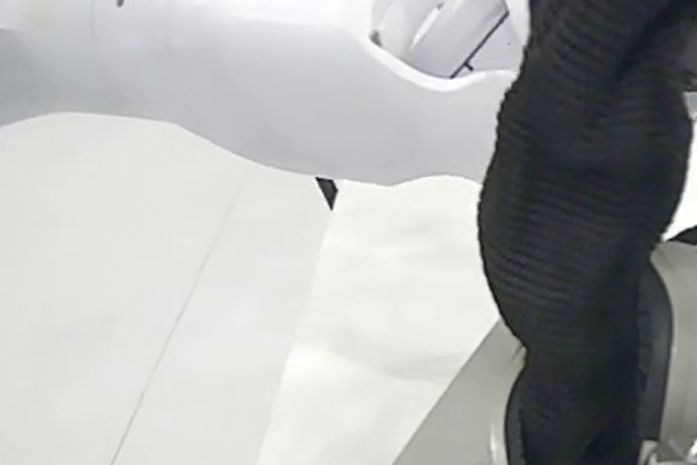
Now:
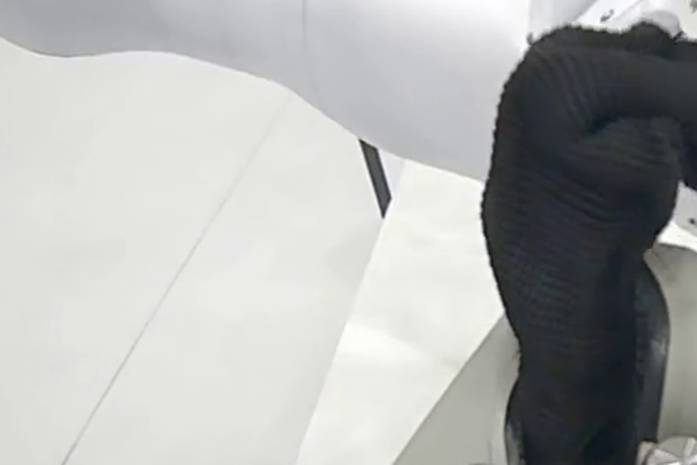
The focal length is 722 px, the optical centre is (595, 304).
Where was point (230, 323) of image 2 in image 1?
[223, 384]
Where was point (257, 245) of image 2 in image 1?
[241, 304]
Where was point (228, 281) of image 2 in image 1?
[217, 343]
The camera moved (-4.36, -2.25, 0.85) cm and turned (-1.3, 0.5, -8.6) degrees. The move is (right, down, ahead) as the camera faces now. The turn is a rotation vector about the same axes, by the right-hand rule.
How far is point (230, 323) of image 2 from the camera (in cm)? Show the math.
In image 1: (223, 384)
Lens distortion: small
With the camera's turn undone = (223, 384) rotated by (1.3, -0.5, 8.6) degrees = (209, 311)
Disparity in x = 209 - 230 = -21 px
Pixels from centre = 209 - 595 = -386 px
Depth = (focal length · move right - pixels from centre · move ahead) / disparity = (722 · (-4.36) - (-386) · 0.85) / (-21) = (-3147.92 - (-328.1)) / (-21) = -2819.82 / (-21) = 134.3 cm
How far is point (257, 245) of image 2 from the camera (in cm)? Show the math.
In image 1: (241, 304)
Lens distortion: small
With the camera's turn undone = (241, 304) rotated by (1.3, -0.5, 8.6) degrees = (238, 234)
Disparity in x = 238 - 257 = -19 px
Pixels from centre = 238 - 595 = -357 px
Depth = (focal length · move right - pixels from centre · move ahead) / disparity = (722 · (-4.36) - (-357) · 0.85) / (-19) = (-3147.92 - (-303.45)) / (-19) = -2844.47 / (-19) = 149.7 cm
